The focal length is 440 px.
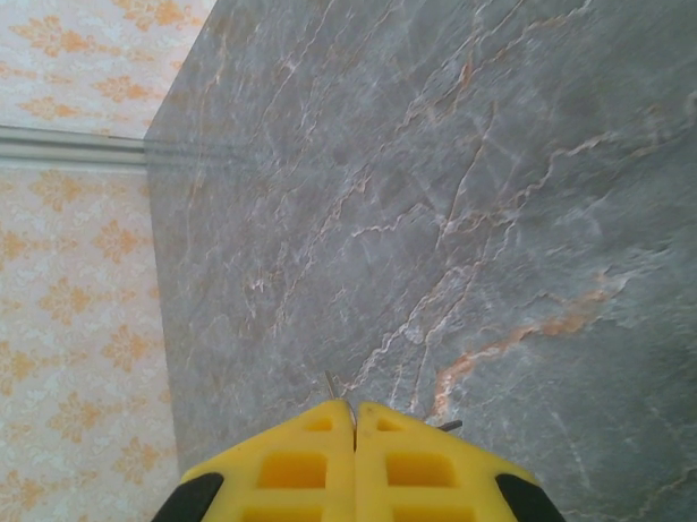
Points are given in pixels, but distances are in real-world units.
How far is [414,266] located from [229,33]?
24.4 cm

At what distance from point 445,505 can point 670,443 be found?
8.5cm

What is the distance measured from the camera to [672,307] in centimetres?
10.6

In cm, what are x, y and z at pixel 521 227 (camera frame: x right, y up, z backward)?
(5.5, 1.1, -13.8)

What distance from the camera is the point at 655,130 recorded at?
10.6cm

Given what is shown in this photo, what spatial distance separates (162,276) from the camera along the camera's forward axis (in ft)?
1.706

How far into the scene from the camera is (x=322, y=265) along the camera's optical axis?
23.5 cm

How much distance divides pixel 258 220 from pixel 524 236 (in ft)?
0.644

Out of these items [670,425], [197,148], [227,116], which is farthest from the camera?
[197,148]

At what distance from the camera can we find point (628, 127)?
4.35 inches

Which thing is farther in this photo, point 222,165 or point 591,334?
point 222,165

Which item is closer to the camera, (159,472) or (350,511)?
(350,511)

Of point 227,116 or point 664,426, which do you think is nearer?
point 664,426

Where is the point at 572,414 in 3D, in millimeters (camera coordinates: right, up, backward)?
(66, -45, -128)

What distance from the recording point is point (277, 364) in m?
0.287

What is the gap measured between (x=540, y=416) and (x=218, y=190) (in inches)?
11.50

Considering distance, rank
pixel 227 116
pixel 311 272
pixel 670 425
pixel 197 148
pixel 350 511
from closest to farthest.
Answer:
pixel 350 511, pixel 670 425, pixel 311 272, pixel 227 116, pixel 197 148

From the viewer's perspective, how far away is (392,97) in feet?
0.595

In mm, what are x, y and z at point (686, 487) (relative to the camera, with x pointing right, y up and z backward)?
(83, -55, -106)

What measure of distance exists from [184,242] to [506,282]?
36.5 centimetres

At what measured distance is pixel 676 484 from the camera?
108mm

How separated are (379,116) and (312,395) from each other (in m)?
0.156

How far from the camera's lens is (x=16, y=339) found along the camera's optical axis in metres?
0.517
